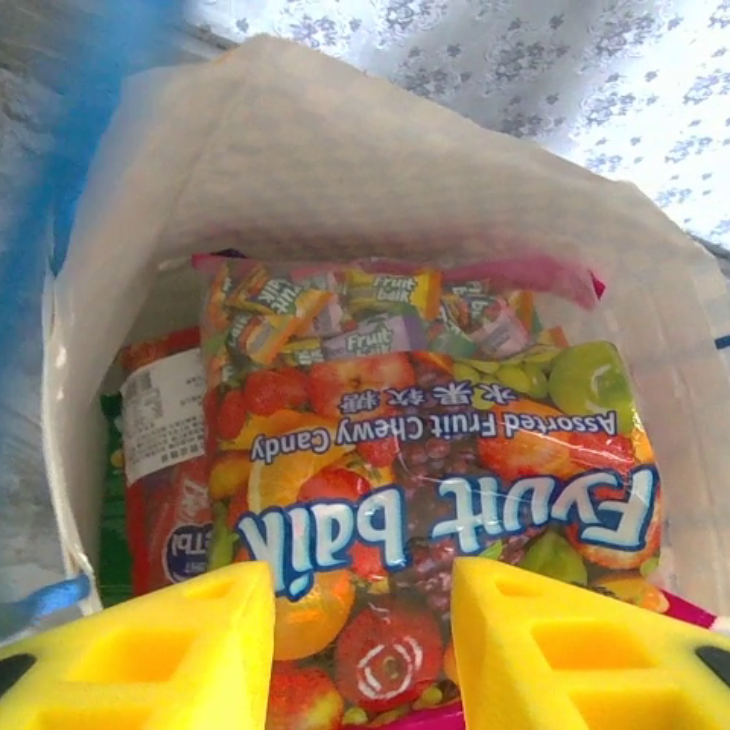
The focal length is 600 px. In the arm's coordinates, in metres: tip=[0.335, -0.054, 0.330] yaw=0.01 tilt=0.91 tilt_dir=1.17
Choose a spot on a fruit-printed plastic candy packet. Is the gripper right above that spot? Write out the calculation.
Fruit-printed plastic candy packet: at (435, 457)
Going straight down, the gripper lands at: (119, 591)
Error right in the picture ≈ 0.084 m
Error up in the picture ≈ 0.049 m
Picture right, in the arm's axes = (cos(yaw), sin(yaw)) = (cos(0.01), sin(0.01)) = (1.000, 0.010)
Picture up, in the arm's axes = (-sin(yaw), cos(yaw)) = (-0.010, 1.000)
Move = error right × picture right + error up × picture up = 0.084 × (1.000, 0.010) + 0.049 × (-0.010, 1.000) = (0.084, 0.050) m
New position = tip + move = (0.335, -0.054) + (0.084, 0.050) = (0.419, -0.004) m
Length of the move = √(0.084² + 0.050²) = 0.098 m
Lined up (within 0.02 m)? 0.098 ≥ 0.02, so no
